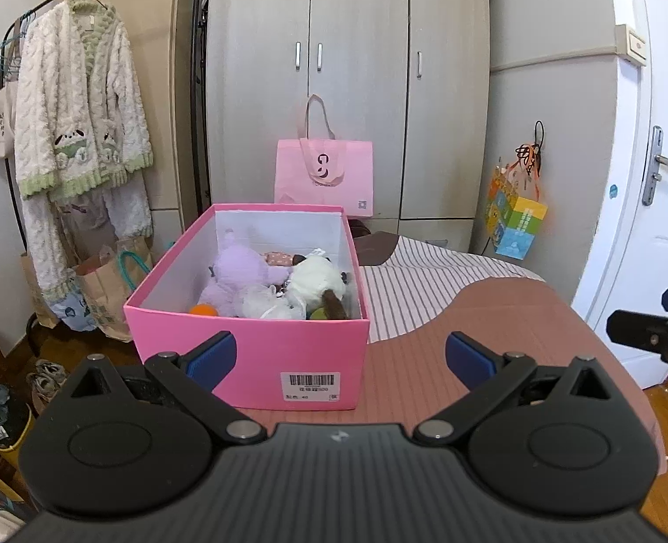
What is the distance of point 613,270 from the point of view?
25.76 inches

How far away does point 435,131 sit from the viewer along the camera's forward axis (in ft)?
3.588

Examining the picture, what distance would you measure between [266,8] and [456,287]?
41.01 inches

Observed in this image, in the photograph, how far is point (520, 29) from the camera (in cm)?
77.4

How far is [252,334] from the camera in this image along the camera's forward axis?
0.782 feet

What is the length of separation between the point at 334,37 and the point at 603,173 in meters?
0.916

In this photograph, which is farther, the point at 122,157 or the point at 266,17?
the point at 122,157

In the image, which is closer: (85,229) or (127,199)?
(127,199)

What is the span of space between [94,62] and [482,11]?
1403 mm

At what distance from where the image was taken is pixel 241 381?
0.265m

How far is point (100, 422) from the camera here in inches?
2.10

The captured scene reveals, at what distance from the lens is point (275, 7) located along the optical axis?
817 mm

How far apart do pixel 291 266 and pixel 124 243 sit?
96.2 centimetres

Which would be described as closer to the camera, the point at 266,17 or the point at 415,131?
the point at 266,17

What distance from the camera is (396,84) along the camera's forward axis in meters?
0.995

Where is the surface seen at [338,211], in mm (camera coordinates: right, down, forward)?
(6, -89, 486)

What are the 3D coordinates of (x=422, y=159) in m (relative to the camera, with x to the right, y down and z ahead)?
(0.329, -0.417, 1.139)

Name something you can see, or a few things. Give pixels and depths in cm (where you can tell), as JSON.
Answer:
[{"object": "orange ball", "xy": [205, 311]}, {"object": "grey wardrobe", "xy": [356, 97], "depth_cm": 100.6}, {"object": "pink box", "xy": [251, 351], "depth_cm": 24.7}, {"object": "purple plush", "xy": [233, 272], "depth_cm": 38.0}, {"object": "striped cloth-covered table", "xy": [487, 315], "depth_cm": 43.4}, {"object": "white door", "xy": [659, 268]}]
